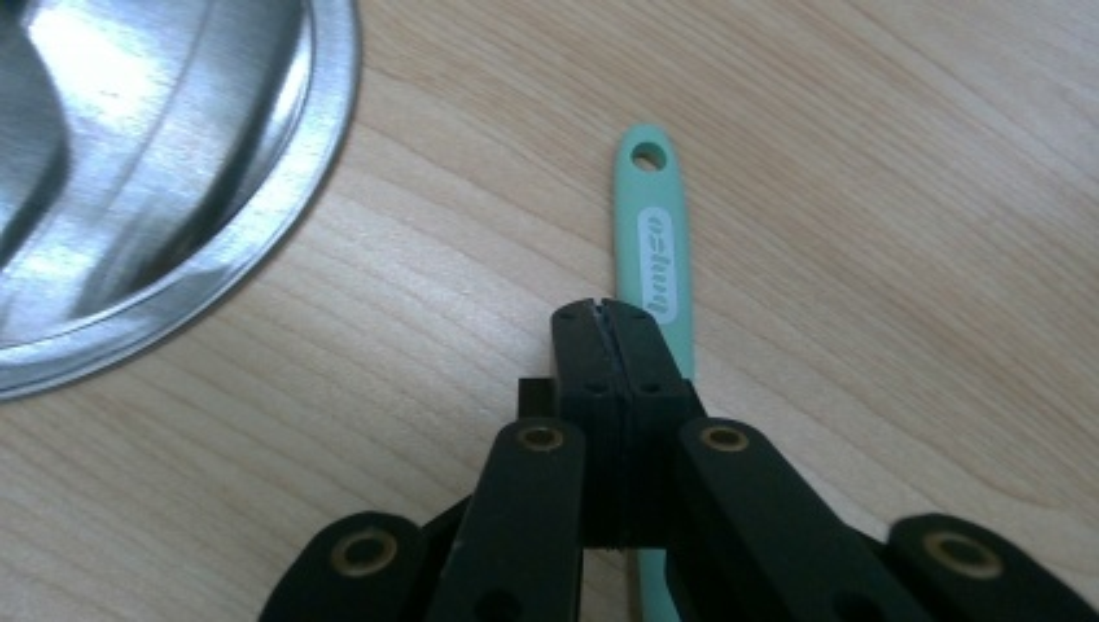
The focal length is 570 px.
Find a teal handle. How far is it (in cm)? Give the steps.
Pixel: (651, 206)
Edges: (615, 254), (687, 250)
Apparent size = √((687 − 615)² + (254 − 250)²) = 72 px
Actual size ≈ 1.5 cm
Depth = focal length × actual size ÷ apparent size = 570 × 1.5 ÷ 72 = 11.9 cm
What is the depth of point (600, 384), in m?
0.075
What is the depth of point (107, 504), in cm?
10.1
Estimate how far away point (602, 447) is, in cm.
7.5
